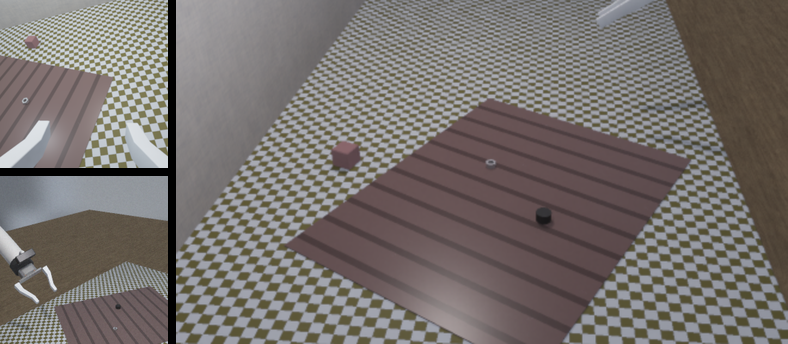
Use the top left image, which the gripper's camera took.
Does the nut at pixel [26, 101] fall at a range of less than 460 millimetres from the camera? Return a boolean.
True

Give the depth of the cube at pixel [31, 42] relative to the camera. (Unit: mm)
About 456 millimetres from the camera.

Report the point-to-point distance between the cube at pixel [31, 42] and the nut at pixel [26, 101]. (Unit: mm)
Roughly 194 millimetres in a straight line.

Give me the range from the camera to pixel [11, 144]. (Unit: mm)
I'd say 311 millimetres.

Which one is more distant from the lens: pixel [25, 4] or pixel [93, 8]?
Pixel [25, 4].

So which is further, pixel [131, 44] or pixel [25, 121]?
Pixel [131, 44] is farther.

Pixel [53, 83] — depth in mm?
It's roughly 377 millimetres from the lens.

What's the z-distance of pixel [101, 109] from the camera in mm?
309 millimetres or so.

